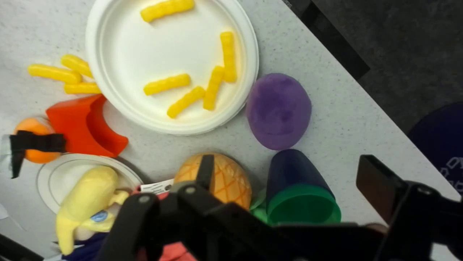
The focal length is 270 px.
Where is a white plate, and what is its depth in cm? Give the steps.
Position in the image: (173, 47)
Endpoints: (89, 67), (258, 67)
Apparent size = 258 - 89 = 169 px
Real size: about 17.8 cm
Distance from the camera = focal length * real size / apparent size = 270 * 17.8 / 169 = 28.4 cm
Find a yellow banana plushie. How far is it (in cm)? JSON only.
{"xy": [87, 192], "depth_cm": 32.3}
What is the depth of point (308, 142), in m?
0.35
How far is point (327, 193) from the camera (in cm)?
27.3
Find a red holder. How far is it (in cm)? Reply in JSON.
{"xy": [72, 123], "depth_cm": 30.3}
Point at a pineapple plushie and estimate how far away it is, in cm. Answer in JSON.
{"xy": [231, 177], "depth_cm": 30.9}
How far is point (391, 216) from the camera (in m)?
0.12
